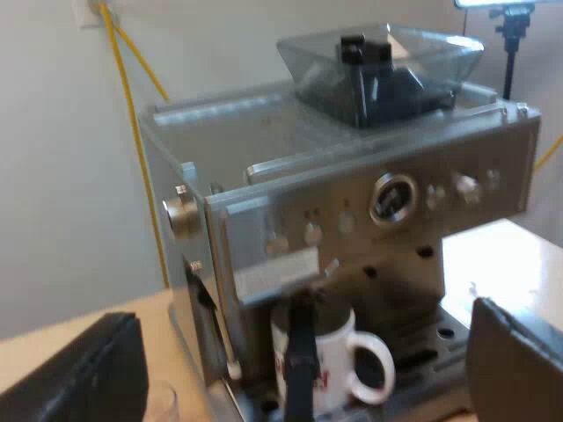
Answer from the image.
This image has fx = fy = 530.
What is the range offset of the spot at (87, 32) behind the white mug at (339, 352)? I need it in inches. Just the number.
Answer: 22.4
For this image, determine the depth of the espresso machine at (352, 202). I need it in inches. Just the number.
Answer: 16.1
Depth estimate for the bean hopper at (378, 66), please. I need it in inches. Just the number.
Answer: 17.3
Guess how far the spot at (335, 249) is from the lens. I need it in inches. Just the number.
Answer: 16.6
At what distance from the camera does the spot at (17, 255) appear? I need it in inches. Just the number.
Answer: 46.8
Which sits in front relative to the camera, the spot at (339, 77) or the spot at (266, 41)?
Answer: spot at (339, 77)
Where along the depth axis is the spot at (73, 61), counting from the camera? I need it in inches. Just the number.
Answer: 42.2
